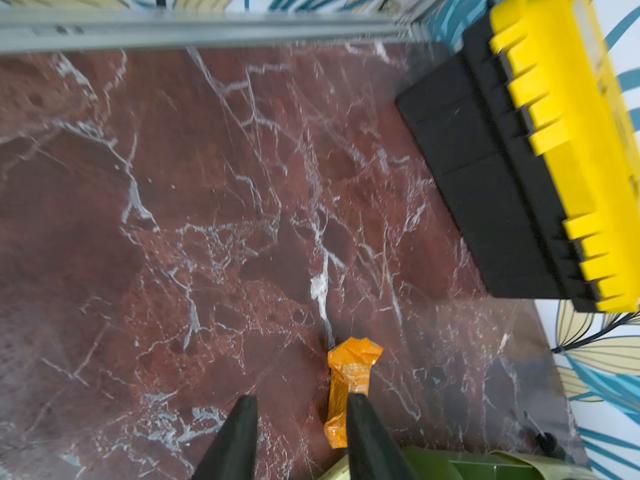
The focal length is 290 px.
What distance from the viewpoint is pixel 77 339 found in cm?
16.4

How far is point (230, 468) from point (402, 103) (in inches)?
16.52

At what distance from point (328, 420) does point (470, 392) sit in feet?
0.822

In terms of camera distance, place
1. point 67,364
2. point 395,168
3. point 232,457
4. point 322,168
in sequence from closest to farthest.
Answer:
point 232,457
point 67,364
point 322,168
point 395,168

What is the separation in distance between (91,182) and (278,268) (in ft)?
0.482

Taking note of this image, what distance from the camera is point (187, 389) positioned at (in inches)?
7.74

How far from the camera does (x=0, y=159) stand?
0.154 metres

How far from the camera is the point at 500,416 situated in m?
0.447

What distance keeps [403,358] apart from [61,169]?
34.8 centimetres

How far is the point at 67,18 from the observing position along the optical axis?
0.713 feet

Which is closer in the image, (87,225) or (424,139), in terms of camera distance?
(87,225)

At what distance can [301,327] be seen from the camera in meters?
0.261

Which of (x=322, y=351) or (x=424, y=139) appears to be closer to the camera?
(x=322, y=351)

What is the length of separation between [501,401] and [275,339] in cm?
40.3

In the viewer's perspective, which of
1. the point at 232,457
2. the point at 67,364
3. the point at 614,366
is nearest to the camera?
the point at 232,457

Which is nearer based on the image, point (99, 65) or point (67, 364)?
point (67, 364)

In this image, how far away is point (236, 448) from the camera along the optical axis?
6.8 centimetres

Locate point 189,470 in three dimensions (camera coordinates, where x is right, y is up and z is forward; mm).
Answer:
(-88, -146, 190)

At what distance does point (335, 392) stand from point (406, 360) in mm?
115

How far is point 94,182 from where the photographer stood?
0.593 feet

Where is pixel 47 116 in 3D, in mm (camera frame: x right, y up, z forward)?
(-171, 72, 170)

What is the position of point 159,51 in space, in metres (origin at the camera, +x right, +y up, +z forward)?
(-0.126, 0.137, 0.218)

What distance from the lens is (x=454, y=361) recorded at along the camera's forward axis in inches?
15.74
